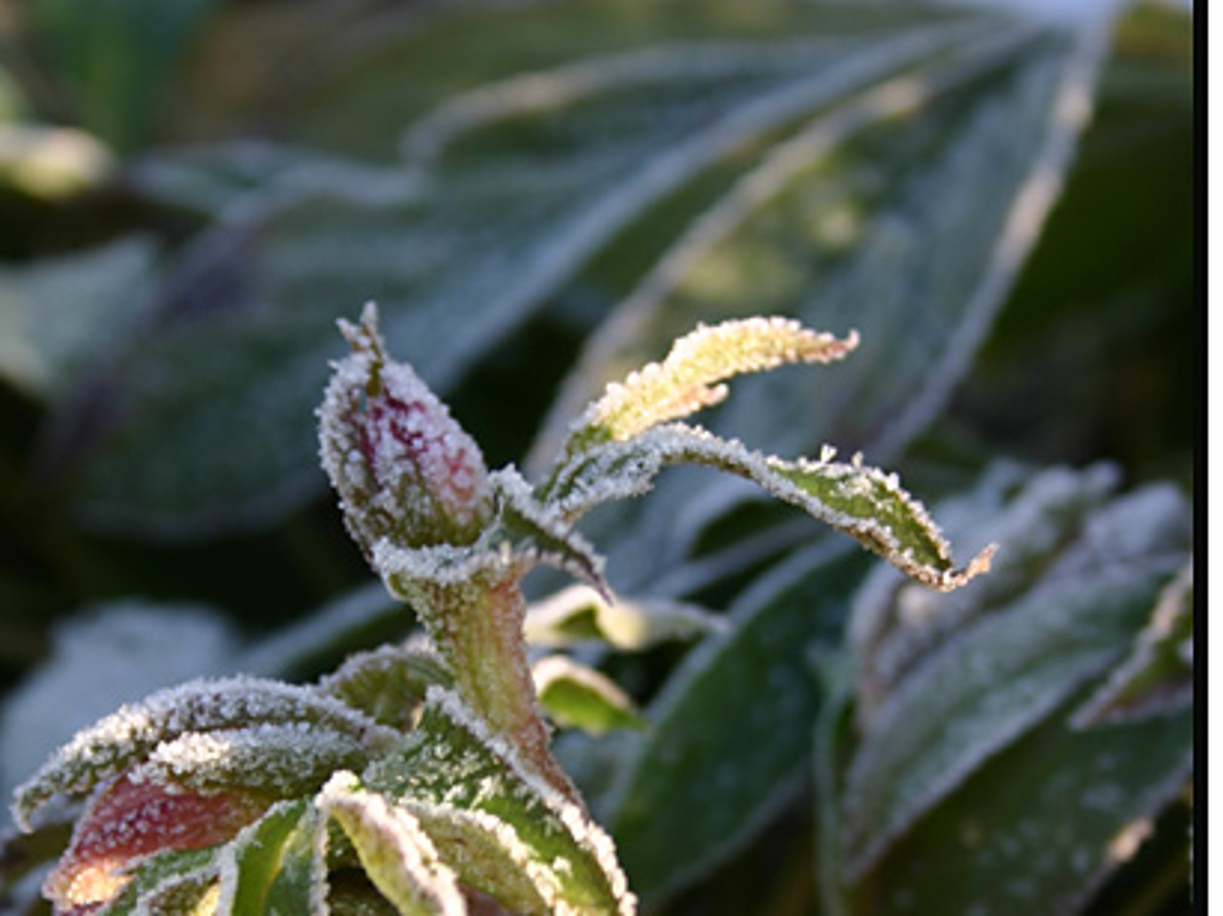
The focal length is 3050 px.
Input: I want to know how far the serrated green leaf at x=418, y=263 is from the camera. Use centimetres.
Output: 39.8 cm or so.
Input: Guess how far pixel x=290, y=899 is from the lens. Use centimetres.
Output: About 22.6 cm.
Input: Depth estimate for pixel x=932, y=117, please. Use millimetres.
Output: Maybe 377 mm.
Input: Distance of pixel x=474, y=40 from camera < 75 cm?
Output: yes
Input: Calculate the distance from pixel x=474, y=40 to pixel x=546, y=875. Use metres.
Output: Roughly 0.291 m.
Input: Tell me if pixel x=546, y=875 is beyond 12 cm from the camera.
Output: yes
